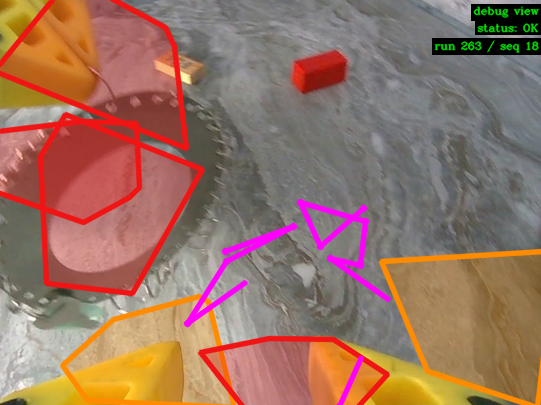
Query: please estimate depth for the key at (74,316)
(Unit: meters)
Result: about 0.215m
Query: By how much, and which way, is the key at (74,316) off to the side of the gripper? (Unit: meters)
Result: left 0.095m
